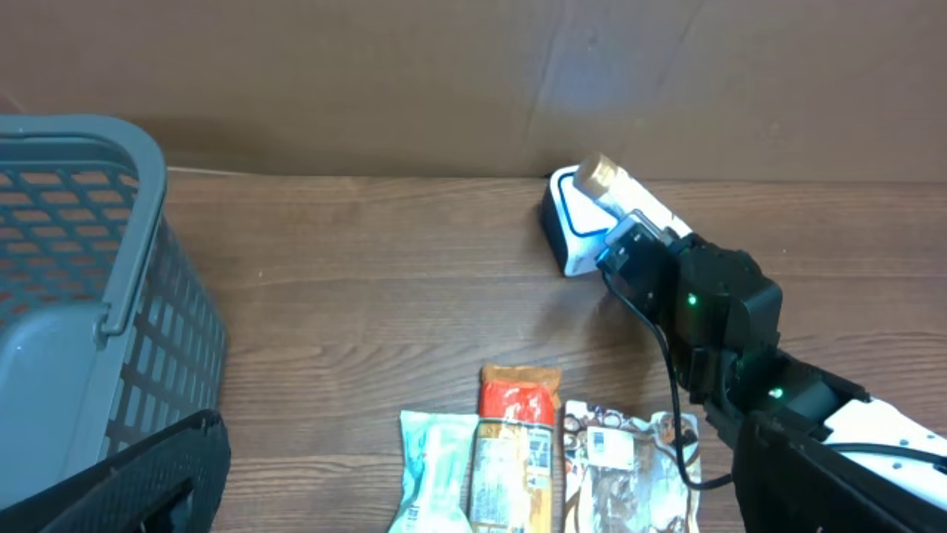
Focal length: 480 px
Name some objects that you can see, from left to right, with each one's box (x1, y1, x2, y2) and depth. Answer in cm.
- gray plastic basket: [0, 115, 225, 508]; 29.9 cm
- light blue packet: [389, 410, 479, 533]; 50.0 cm
- red and brown snack packet: [469, 364, 561, 533]; 49.6 cm

